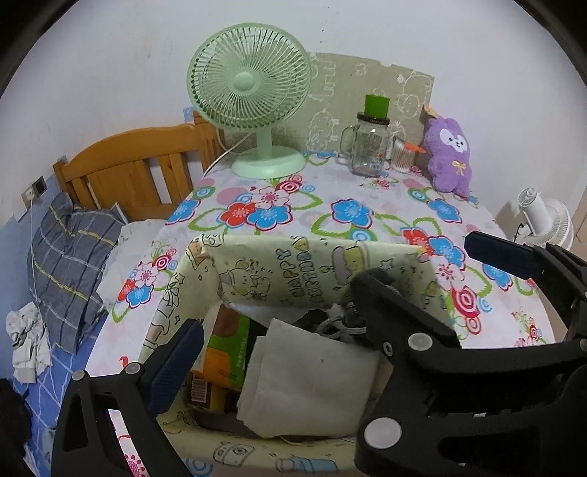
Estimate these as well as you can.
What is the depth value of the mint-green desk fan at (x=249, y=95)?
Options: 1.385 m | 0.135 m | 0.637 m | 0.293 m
0.293 m
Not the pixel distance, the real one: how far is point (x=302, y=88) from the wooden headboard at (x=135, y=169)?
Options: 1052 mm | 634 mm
634 mm
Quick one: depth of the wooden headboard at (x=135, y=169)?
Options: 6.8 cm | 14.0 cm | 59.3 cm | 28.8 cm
59.3 cm
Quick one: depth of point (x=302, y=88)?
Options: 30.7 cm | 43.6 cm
30.7 cm
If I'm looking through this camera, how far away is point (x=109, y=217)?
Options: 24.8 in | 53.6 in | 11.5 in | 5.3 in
24.8 in
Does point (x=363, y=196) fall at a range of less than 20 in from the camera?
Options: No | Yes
Yes
